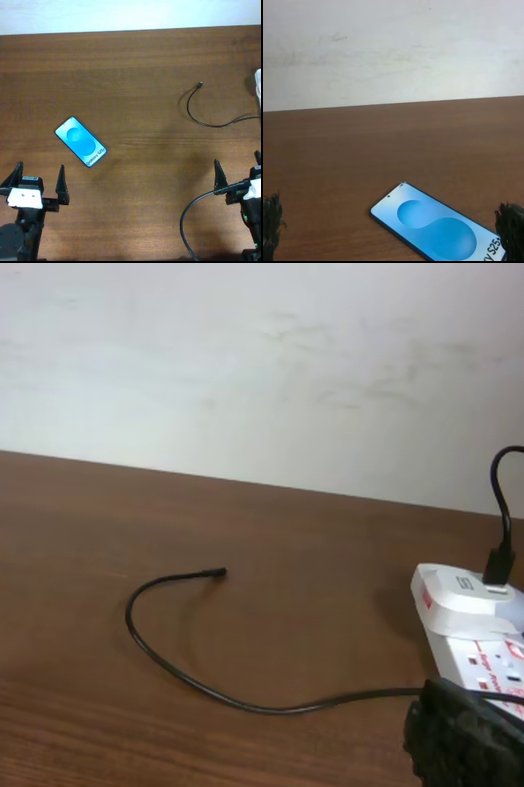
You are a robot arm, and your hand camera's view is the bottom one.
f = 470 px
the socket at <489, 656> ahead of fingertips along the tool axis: 187 mm
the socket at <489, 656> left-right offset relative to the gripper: 203 mm right
